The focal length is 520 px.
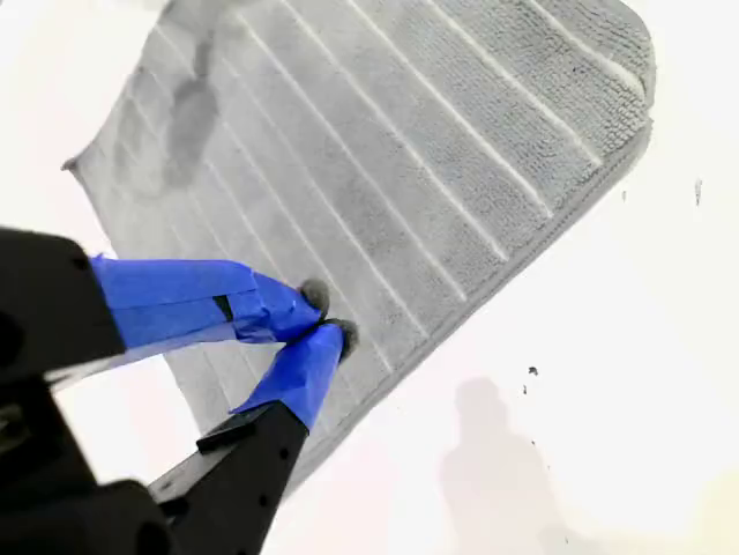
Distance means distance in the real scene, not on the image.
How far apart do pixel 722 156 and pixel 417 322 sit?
0.428ft

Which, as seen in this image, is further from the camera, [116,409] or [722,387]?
[116,409]

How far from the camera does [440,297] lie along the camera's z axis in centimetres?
23.1

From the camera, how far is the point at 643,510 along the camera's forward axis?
0.616 feet

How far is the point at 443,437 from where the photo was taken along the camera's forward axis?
23.1 centimetres

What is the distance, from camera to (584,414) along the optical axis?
0.658 feet

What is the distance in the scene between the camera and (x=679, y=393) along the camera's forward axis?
0.184 metres

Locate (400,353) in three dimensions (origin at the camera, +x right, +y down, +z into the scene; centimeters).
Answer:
(1.2, 3.6, 24.4)

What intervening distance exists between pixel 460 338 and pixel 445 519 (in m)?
0.079

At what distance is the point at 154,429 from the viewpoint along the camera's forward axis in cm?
33.5

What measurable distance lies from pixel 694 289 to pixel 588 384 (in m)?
0.051

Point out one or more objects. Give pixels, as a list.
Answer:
- towel (405, 150)

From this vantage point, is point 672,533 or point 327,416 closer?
point 672,533

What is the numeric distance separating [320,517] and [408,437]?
67 mm

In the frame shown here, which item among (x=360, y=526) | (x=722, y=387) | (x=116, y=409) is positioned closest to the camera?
(x=722, y=387)

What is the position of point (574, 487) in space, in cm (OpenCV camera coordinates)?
(7.7, 8.0, 20.1)

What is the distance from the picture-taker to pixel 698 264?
18.2 cm

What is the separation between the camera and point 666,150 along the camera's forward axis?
0.609 feet
